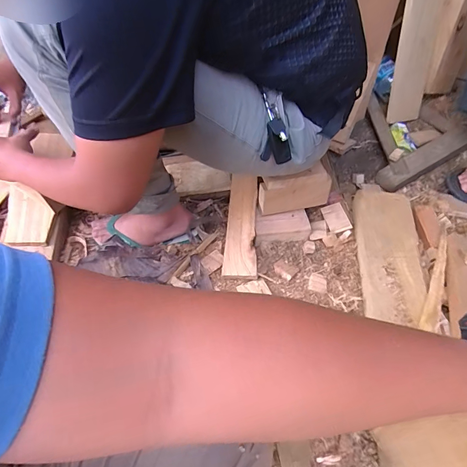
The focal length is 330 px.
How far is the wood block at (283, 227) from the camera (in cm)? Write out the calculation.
Opposite edges: (255, 228), (310, 226)
Physical span ≈ 12.8 cm
Apparent span = sqrt((310 - 255)^2 + (228 - 226)^2) = 55 px
Distance = focal length * physical span / apparent span = 330 * 12.8 / 55 = 76.8 cm
